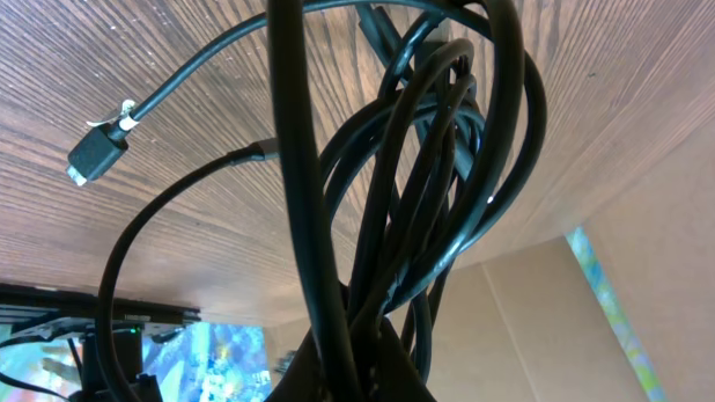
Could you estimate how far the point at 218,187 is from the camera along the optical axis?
0.940ft

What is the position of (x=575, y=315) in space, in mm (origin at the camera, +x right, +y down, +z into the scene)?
(502, 264, 857)

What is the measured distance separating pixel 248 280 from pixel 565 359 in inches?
28.72

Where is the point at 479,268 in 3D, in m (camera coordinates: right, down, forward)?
(0.304, 0.167, 0.936)

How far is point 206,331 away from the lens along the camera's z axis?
3.336 feet

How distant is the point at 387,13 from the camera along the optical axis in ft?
0.587

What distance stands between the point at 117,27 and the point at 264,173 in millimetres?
145

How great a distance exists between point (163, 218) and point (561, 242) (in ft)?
2.948

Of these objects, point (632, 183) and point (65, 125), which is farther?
point (632, 183)

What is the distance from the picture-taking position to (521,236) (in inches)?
30.62

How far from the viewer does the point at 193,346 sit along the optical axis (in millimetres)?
1009

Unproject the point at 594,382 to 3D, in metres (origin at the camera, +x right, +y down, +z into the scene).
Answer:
(0.515, 0.396, 0.809)

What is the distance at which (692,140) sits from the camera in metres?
0.475

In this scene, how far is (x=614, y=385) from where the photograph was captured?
79.9 cm

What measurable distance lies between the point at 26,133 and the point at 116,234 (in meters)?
0.141

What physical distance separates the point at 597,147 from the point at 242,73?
40.6 cm

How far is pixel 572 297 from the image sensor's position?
2.856 ft

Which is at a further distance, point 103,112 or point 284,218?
point 284,218

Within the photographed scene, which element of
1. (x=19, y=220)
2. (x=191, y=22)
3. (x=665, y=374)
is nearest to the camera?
(x=191, y=22)

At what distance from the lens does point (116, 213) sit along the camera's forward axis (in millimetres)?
282

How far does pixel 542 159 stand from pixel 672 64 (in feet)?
0.459

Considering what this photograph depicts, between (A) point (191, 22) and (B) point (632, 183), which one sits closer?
(A) point (191, 22)

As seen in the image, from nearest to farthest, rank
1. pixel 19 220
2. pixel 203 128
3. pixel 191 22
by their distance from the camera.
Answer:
1. pixel 191 22
2. pixel 203 128
3. pixel 19 220
